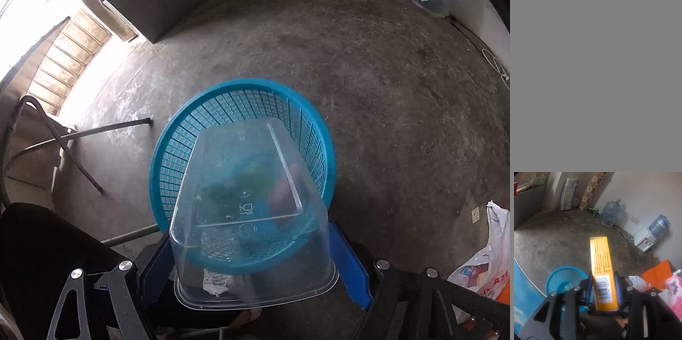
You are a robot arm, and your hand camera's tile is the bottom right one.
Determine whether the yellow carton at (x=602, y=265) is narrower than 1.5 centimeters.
no
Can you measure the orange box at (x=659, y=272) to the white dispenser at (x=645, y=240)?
around 63.9 centimeters
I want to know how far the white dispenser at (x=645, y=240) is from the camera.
around 115.8 centimeters
